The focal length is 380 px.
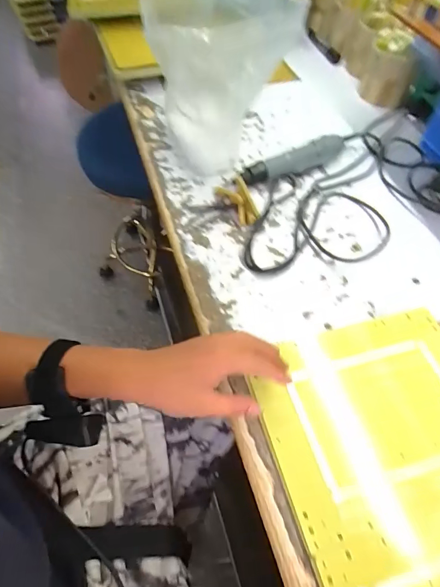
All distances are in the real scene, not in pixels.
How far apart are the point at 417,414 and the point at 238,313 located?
221mm

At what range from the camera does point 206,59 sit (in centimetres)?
47.5

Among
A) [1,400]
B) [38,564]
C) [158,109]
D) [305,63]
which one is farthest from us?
[305,63]

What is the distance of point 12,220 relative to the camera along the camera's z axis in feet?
4.897

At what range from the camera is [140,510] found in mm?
431

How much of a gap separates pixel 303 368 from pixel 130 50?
0.729 m

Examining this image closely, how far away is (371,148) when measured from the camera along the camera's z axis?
63.1cm

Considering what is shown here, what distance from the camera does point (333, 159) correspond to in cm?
62.0

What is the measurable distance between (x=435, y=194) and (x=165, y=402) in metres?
0.511

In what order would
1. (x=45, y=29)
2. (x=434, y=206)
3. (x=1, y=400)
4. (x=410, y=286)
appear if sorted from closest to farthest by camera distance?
(x=1, y=400) < (x=410, y=286) < (x=434, y=206) < (x=45, y=29)

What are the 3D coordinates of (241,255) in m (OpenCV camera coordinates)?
(0.029, -0.051, 0.506)

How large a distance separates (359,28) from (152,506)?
88.9cm

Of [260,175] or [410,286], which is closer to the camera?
[410,286]

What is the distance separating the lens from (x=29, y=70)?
2.110m

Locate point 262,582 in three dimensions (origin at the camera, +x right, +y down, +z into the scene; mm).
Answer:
(100, 691, 911)

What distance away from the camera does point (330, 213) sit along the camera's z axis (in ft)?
1.841

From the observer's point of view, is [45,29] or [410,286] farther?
[45,29]

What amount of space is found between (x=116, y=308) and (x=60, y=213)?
0.465m

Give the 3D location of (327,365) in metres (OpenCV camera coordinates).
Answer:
(0.120, 0.081, 0.426)

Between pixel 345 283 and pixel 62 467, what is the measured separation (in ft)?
1.342

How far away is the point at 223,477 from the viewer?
1000mm

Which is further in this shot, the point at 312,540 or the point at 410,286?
the point at 410,286

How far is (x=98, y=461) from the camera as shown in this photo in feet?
1.475
